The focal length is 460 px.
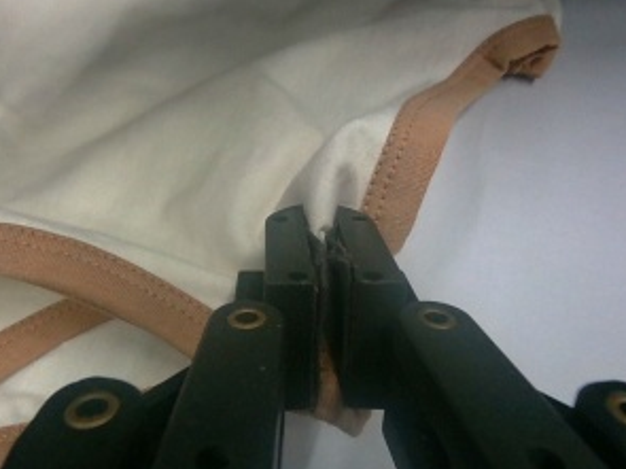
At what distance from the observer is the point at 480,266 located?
0.423 ft

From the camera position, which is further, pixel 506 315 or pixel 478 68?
pixel 478 68

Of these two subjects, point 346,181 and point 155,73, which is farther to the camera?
point 155,73

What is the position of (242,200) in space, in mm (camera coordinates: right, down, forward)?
(-20, -10, 128)

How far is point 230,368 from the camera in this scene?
0.06 meters

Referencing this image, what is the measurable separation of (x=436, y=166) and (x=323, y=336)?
0.07 metres

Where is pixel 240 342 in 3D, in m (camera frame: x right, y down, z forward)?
(-0.011, 0.016, 0.066)

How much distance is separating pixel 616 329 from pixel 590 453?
84 millimetres

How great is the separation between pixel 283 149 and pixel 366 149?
0.092 ft

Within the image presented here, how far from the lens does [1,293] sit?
0.11 m

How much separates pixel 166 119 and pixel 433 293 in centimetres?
10.4

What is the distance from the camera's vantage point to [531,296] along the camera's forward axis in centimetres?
12.5

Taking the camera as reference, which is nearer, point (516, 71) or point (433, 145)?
point (433, 145)

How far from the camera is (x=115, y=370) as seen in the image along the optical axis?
0.11 metres

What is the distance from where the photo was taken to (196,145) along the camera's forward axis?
0.15m

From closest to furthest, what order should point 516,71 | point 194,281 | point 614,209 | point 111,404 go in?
point 111,404 → point 194,281 → point 614,209 → point 516,71

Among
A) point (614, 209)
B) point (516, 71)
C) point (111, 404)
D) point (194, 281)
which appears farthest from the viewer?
point (516, 71)

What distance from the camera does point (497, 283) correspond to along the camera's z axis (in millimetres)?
127

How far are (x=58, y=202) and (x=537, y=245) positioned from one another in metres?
0.14

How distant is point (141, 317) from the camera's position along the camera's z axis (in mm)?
98

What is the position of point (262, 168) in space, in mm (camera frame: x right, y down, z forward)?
(-15, -19, 134)

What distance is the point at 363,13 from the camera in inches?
6.54

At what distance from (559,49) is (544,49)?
0.02 meters
